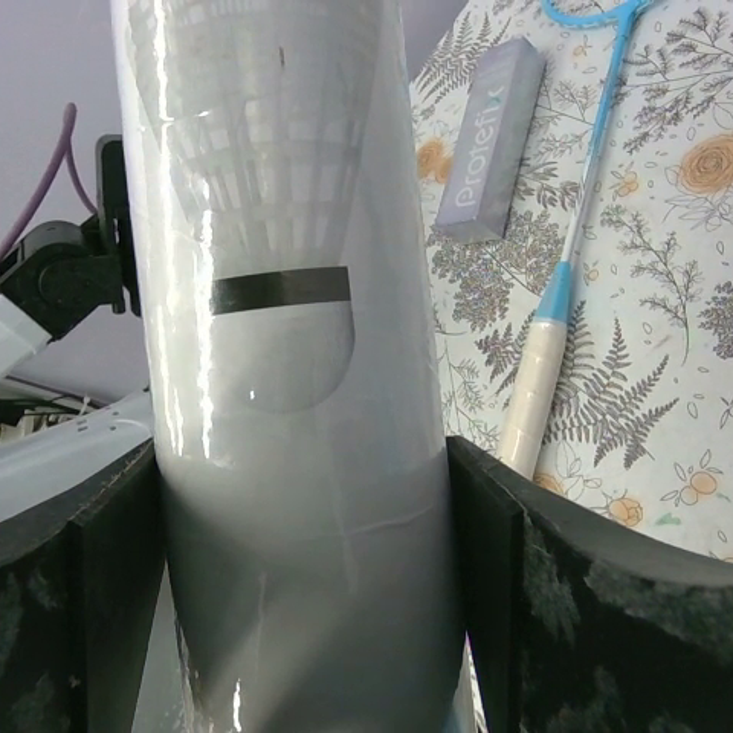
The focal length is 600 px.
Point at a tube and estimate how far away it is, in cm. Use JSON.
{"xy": [301, 446], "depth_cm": 10.3}
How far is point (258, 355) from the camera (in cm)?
10.3
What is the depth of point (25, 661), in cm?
6.9
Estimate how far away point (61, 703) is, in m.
0.079
